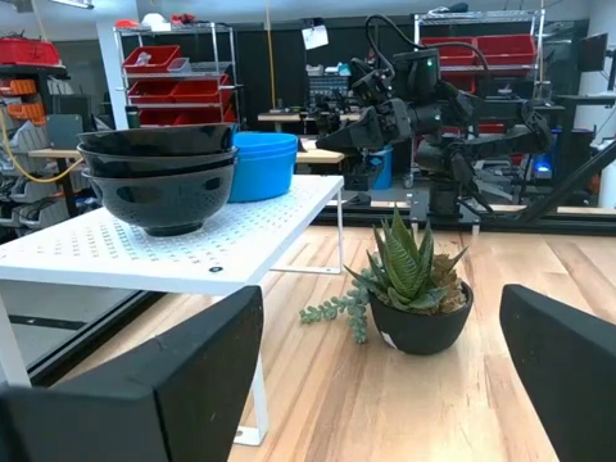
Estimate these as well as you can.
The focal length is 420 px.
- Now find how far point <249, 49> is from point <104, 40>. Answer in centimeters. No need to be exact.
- 162 cm.
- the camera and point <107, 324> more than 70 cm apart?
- No.
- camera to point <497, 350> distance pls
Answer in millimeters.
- 402 mm.
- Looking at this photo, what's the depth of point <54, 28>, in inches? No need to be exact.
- 190 in.
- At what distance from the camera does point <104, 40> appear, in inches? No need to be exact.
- 189 in.
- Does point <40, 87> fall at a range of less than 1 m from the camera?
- No.
